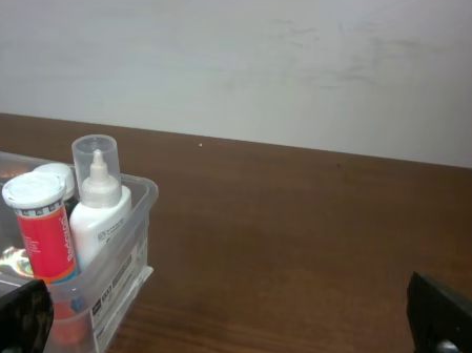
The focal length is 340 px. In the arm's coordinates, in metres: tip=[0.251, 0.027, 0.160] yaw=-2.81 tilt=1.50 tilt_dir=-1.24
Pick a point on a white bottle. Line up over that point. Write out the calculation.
White bottle: at (103, 209)
Where the gripper would land: below the picture
Gap right in the picture ≈ -0.080 m
Gap up in the picture ≈ 0.144 m
Picture right, in the arm's axes = (cos(yaw), sin(yaw)) = (cos(-2.81), sin(-2.81)) = (-0.946, -0.326)
Picture up, in the arm's axes = (-sin(yaw), cos(yaw)) = (0.326, -0.946)
Move = gap right * picture right + gap up * picture up = -0.080 * (-0.946, -0.326) + 0.144 * (0.326, -0.946) = (0.123, -0.110) m
Target = tip + move = (0.251, 0.027) + (0.123, -0.110) = (0.374, -0.083) m
Distance to move = sqrt(0.123^2 + (-0.110)^2) = 0.165 m
Lined up to begin with (within 0.02 m)? 0.165 >= 0.02, so no
